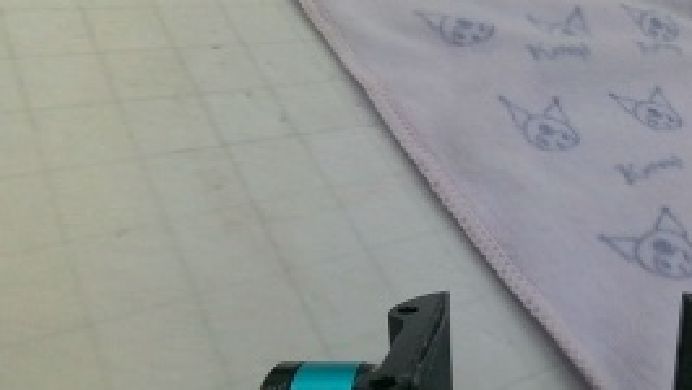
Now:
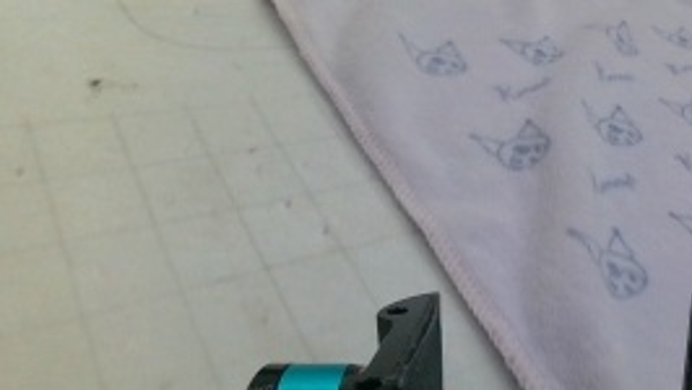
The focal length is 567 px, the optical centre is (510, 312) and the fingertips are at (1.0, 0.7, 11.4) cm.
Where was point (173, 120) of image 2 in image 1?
[139, 16]
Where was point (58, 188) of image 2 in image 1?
[26, 65]
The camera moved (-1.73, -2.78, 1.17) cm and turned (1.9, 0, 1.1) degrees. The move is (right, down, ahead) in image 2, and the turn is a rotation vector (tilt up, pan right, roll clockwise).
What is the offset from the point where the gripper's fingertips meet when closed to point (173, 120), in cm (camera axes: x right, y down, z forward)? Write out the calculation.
In image 1: (139, 16)
Lens distortion: small
With the camera's turn undone = (139, 16) rotated by (-1.9, 0, -1.1) degrees = (140, 47)
Shift in y = 47 - 120 = -73 px
Pixels from centre = 47 - 312 = -265 px
Depth = (focal length · move down - pixels from centre · move ahead) / shift = (567 · (-2.78) - (-265) · 1.17) / (-73) = (-1576.26 - (-310.05)) / (-73) = -1266.21 / (-73) = 17.3 cm
Right of the camera ≈ -10.4 cm
Down from the camera ≈ -5.9 cm
Offset = (right, down, depth) - fingertips = (-10.4, -5.9, 17.3) - (1.0, 0.7, 11.4) = (-11.4, -6.6, 5.9) cm
Between the fingers? no
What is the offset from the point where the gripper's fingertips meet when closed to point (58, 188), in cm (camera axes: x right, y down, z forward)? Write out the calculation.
In image 1: (26, 65)
Lens distortion: small
With the camera's turn undone = (26, 65) rotated by (-1.9, 0, -1.1) degrees = (28, 96)
Shift in y = 96 - 188 = -92 px
Pixels from centre = 96 - 312 = -216 px
Depth = (focal length · move down - pixels from centre · move ahead) / shift = (567 · (-2.78) - (-216) · 1.17) / (-92) = (-1576.26 - (-252.72)) / (-92) = -1323.54 / (-92) = 14.4 cm
Right of the camera = (x - centre x) · depth / focal length = (58 - 510) · 14.4 / 567 = -11.5 cm
Down from the camera = (y - centre y) · depth / focal length = (188 - 312) · 14.4 / 567 = -3.1 cm
Offset = (right, down, depth) - fingertips = (-11.5, -3.1, 14.4) - (1.0, 0.7, 11.4) = (-12.5, -3.8, 3.0) cm
Between the fingers? no
